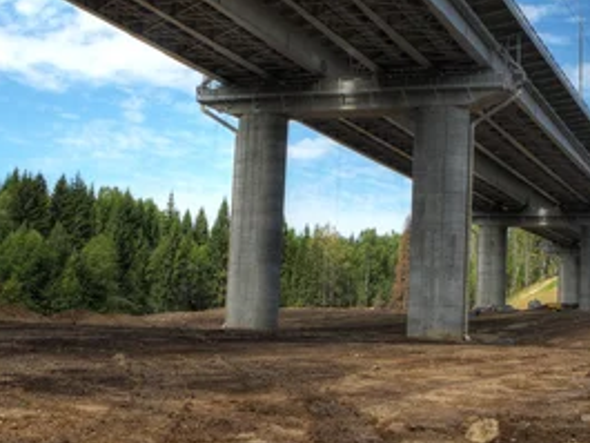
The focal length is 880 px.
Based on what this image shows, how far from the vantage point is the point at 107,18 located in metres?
33.6

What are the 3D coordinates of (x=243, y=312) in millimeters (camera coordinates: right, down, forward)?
(-2402, 4169, 40785)

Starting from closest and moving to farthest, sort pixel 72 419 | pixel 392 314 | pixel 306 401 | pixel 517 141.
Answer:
pixel 72 419 < pixel 306 401 < pixel 517 141 < pixel 392 314

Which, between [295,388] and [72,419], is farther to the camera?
[295,388]

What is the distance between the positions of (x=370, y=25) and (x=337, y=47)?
16.9ft

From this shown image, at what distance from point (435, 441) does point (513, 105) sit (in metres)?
39.1

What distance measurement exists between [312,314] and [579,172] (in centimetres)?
2434

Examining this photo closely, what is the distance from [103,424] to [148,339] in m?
17.2

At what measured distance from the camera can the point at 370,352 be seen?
1033 inches

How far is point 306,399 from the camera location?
14277mm

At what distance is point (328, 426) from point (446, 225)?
2826 cm

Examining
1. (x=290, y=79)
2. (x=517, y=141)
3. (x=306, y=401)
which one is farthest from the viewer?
(x=517, y=141)

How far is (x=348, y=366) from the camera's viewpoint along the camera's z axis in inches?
843

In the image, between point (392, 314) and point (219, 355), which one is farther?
point (392, 314)

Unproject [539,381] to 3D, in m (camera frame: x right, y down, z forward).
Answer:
(5.00, 3.27, 19.06)

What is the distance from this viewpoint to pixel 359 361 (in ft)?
74.9

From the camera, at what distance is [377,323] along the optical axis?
52.5 metres

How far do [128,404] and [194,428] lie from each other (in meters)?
2.06

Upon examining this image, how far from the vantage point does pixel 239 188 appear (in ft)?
137

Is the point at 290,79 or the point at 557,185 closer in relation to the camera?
the point at 290,79

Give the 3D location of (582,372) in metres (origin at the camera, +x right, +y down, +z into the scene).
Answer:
(6.58, 3.46, 21.44)

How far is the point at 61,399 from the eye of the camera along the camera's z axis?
1220 cm

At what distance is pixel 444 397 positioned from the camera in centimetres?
1565
